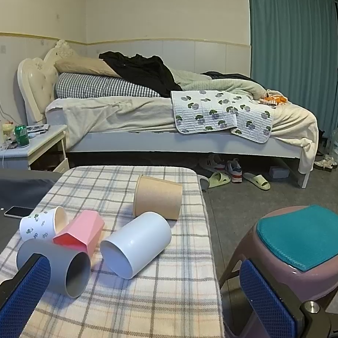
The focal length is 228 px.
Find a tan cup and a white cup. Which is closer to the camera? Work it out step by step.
Tan cup: pixel (157, 197), depth ≈ 41.9 cm
White cup: pixel (135, 244), depth ≈ 31.3 cm
Depths: 31.3 < 41.9
Answer: white cup
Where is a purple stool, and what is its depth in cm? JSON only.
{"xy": [309, 283], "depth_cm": 35.7}
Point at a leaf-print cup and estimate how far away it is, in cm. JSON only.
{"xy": [42, 224], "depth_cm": 36.2}
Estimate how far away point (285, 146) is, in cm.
133.4
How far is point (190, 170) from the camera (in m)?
0.647
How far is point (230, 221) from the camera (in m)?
1.221
